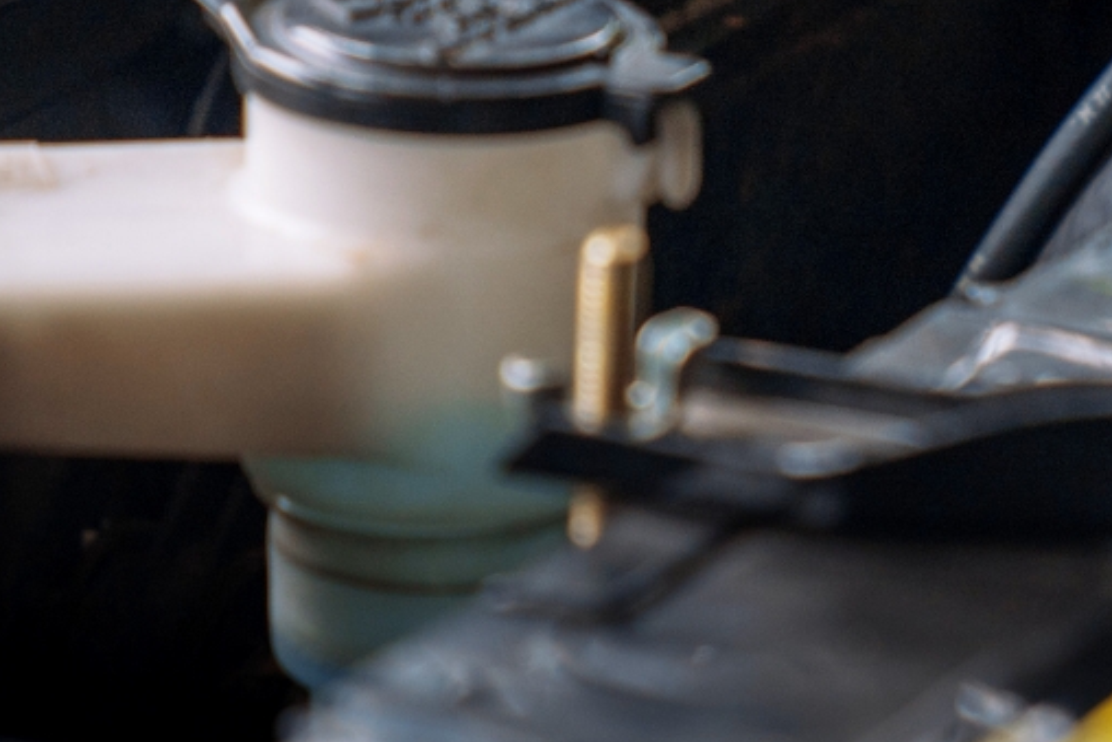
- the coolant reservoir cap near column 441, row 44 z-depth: 450 millimetres
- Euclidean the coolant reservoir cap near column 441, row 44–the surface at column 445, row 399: 37 millimetres
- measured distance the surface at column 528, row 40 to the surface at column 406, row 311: 30 millimetres
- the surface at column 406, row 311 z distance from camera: 451 millimetres
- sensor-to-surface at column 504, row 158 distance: 448 millimetres
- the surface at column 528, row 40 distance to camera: 452 millimetres
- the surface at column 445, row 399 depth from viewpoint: 454 millimetres
